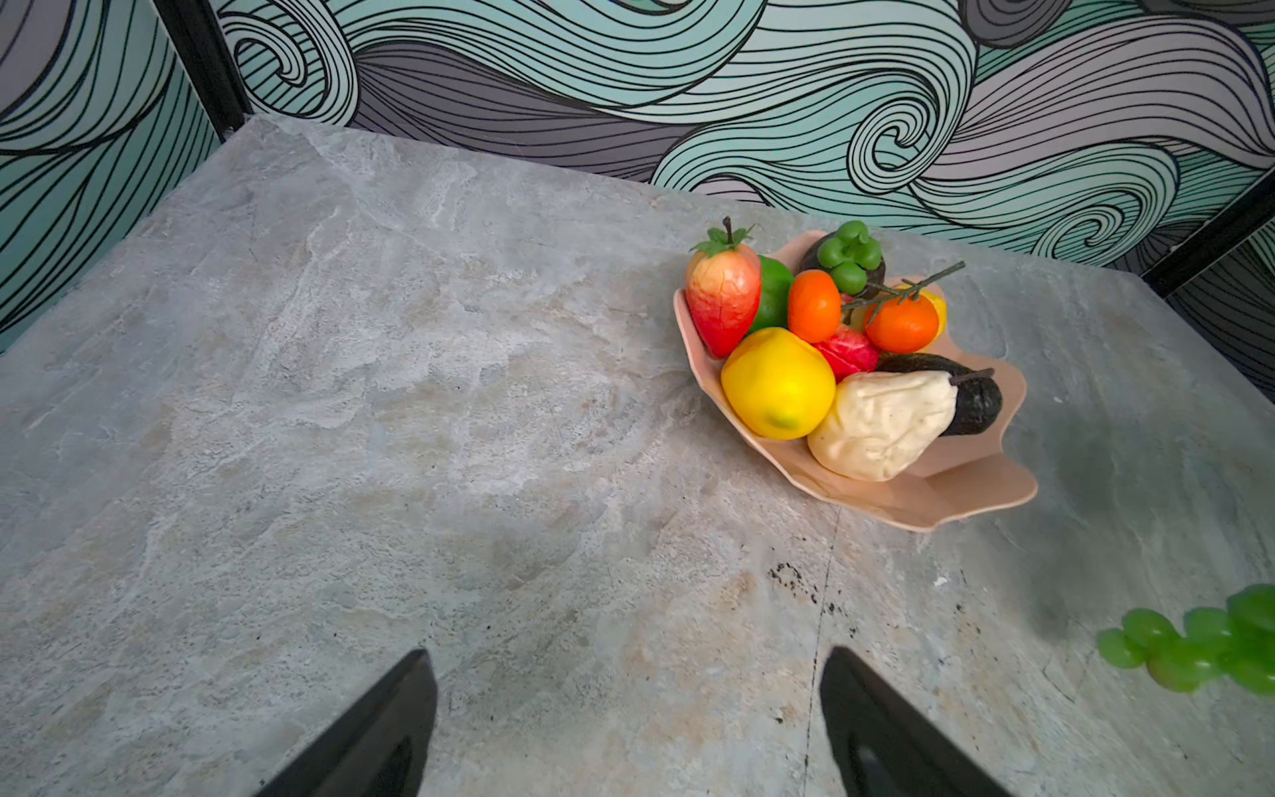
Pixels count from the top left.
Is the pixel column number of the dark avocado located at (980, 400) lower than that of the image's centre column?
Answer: no
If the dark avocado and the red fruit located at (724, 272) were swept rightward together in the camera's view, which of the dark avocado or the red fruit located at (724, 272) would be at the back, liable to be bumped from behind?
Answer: the red fruit
